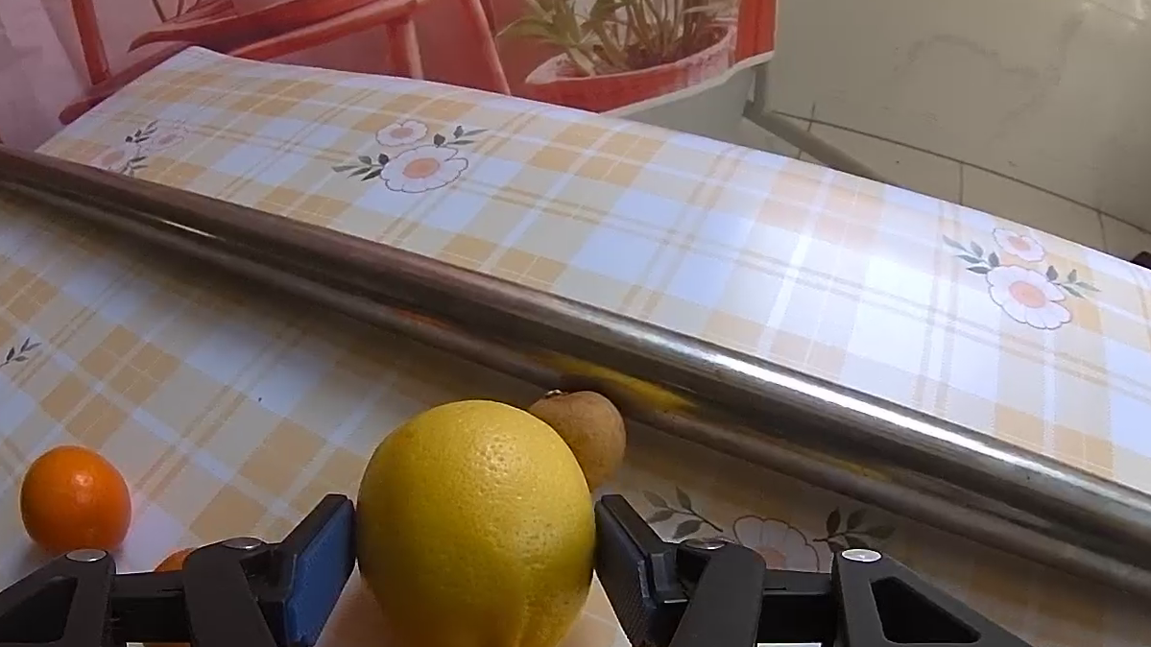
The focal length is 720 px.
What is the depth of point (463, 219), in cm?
28.8
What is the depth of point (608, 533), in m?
0.125
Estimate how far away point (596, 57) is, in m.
0.838
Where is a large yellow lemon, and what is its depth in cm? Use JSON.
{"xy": [476, 528], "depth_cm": 12.1}
